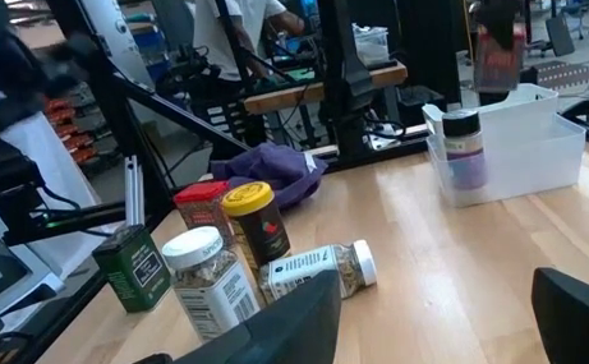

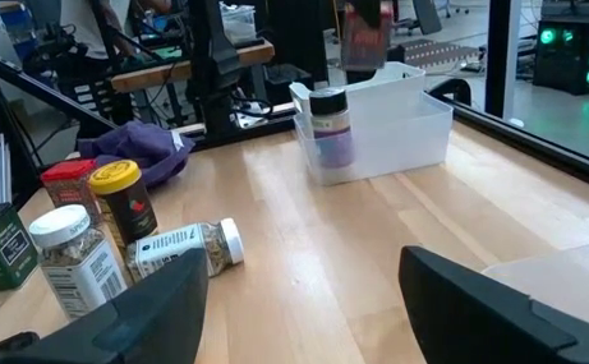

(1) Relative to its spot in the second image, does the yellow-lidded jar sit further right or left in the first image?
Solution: right
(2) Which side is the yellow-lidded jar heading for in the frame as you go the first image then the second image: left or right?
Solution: left
